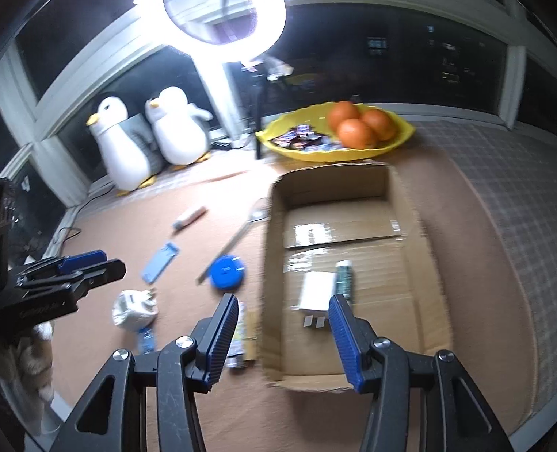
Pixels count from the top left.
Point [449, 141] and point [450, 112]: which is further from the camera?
I think point [450, 112].

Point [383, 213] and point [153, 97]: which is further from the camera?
I think point [153, 97].

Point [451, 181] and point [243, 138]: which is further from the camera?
I think point [243, 138].

